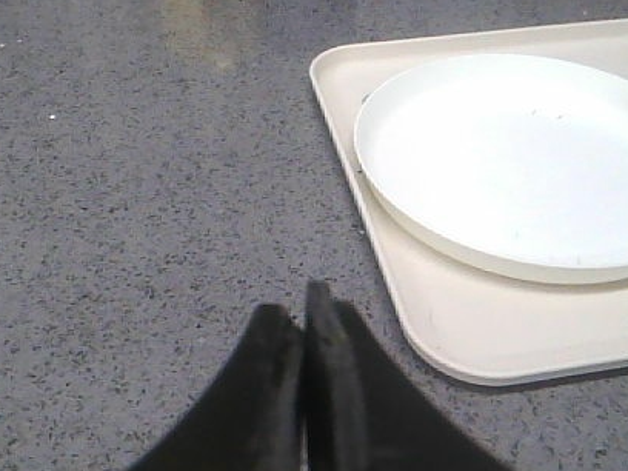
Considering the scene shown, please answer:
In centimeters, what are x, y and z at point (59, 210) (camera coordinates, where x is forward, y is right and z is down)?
(37.7, -12.8, -1.3)

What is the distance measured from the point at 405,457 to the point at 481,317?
25.9 centimetres

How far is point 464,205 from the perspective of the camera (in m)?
0.38

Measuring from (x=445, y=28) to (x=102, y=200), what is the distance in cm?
28.1

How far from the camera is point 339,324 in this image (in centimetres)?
10.9

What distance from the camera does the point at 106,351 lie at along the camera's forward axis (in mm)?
313

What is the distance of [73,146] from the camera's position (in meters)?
0.42

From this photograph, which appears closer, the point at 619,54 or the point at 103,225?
the point at 103,225

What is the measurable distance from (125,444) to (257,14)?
1.160 ft

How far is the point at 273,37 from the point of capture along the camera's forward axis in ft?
1.70

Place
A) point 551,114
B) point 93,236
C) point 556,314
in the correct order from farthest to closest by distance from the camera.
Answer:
point 551,114 > point 93,236 > point 556,314

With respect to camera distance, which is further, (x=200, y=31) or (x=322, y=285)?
(x=200, y=31)

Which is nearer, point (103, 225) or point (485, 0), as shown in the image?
point (103, 225)

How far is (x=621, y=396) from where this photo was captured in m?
0.30

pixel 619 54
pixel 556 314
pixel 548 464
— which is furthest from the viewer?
pixel 619 54

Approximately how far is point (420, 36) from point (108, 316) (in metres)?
0.31

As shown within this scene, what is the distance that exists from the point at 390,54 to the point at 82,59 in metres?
0.20

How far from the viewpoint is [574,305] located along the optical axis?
334 millimetres

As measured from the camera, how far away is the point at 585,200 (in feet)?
1.25

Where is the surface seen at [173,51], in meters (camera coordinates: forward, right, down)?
(0.501, -0.095, -0.124)

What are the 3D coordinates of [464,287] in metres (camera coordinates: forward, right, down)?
(0.341, 0.067, 0.023)

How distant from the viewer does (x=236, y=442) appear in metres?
0.08
